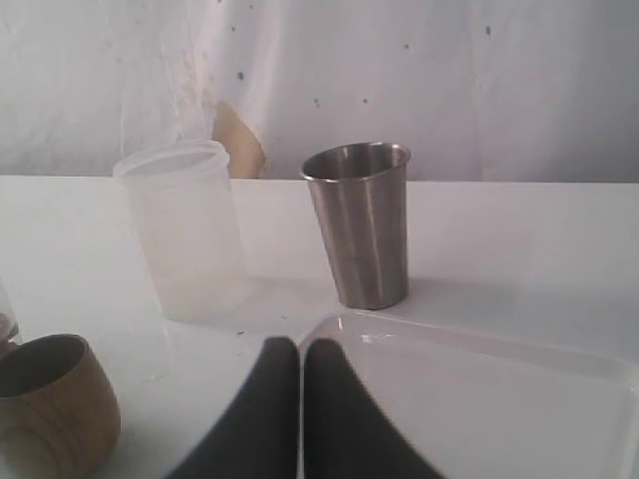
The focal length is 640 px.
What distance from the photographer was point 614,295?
1.645 feet

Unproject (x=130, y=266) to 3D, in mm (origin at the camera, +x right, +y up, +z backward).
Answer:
(-213, -31, -713)

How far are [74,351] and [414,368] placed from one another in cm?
23.0

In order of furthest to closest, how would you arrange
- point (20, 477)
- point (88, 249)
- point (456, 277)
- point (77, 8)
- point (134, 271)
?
point (77, 8), point (88, 249), point (134, 271), point (456, 277), point (20, 477)

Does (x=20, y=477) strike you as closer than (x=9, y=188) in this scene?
Yes

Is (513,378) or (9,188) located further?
(9,188)

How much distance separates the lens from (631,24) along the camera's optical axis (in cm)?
66.6

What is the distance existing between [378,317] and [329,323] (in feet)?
0.132

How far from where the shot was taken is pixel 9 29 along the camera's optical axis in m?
1.097

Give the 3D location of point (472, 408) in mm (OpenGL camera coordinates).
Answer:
(95, -106, -409)

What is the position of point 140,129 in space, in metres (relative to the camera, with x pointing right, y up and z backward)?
(-0.300, 0.185, -1.062)

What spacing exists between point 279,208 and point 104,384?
43.0cm

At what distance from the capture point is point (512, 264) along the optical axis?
1.880ft

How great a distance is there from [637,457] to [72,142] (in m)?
1.054

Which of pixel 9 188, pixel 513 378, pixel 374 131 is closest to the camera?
pixel 513 378

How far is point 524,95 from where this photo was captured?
74.4 cm

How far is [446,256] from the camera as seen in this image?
60.7cm

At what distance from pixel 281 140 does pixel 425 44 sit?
0.853 ft

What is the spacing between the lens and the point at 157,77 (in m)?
0.997

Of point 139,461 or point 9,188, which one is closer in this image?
point 139,461

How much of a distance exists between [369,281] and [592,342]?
0.166 m

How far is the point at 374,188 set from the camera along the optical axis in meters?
0.474

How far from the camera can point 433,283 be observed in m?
0.562
